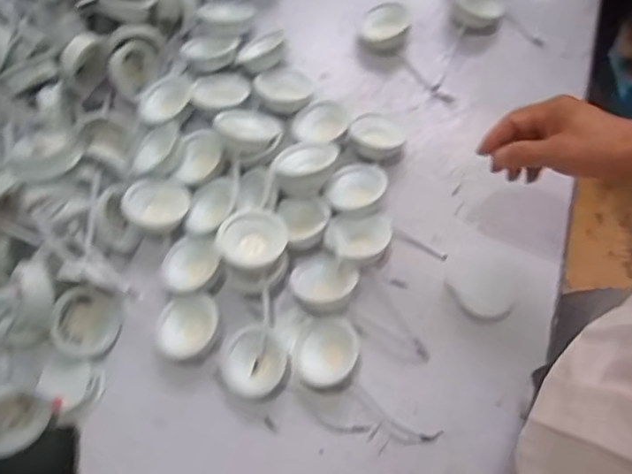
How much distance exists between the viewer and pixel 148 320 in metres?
0.616

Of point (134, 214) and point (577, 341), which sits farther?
point (134, 214)

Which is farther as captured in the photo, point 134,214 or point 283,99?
point 283,99

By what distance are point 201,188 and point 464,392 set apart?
367 millimetres

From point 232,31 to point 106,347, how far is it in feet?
1.364

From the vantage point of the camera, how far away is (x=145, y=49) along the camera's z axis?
2.236 feet

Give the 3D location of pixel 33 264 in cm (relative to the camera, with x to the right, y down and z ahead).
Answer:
(-28.5, 2.8, 55.4)

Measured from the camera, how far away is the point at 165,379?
60.7 centimetres

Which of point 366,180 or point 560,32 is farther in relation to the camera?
point 560,32

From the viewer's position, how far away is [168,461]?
1.910 ft

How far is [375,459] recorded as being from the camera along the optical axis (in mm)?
564

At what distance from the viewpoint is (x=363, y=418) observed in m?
0.572

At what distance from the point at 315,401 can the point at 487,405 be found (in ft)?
0.592

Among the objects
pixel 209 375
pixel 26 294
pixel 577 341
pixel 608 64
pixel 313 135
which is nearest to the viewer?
pixel 577 341

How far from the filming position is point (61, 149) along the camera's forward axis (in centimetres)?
58.5

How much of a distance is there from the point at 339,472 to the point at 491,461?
0.154 meters

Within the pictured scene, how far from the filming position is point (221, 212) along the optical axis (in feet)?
2.065

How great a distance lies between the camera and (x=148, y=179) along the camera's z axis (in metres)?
0.637

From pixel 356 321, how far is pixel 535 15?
18.30 inches

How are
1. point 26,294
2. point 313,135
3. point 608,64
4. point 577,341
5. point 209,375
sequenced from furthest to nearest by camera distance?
point 608,64, point 313,135, point 209,375, point 26,294, point 577,341

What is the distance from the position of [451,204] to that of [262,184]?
0.224m

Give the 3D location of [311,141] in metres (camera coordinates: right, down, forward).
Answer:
(-0.005, -0.116, 0.665)

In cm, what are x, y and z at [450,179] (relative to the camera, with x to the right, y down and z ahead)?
(16.1, -6.8, 65.7)
